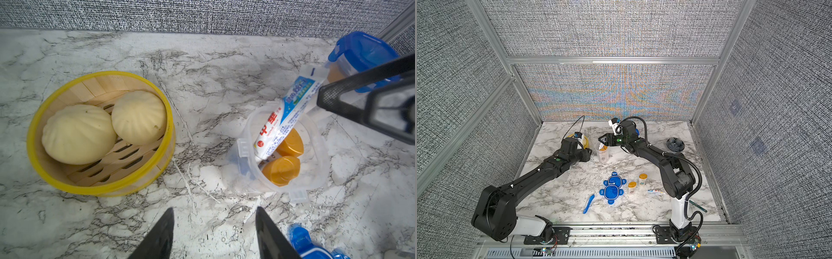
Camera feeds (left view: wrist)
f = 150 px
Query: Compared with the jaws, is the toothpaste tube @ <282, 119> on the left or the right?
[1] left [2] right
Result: 2
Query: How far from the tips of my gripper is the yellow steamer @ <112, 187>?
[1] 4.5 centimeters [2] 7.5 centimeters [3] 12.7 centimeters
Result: 3
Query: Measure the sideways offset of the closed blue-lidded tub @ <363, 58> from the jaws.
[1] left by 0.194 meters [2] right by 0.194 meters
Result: 2
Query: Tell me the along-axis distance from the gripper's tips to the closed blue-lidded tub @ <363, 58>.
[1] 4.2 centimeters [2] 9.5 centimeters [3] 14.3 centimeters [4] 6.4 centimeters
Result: 3
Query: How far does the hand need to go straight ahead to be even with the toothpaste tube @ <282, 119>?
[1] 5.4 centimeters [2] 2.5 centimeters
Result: 1
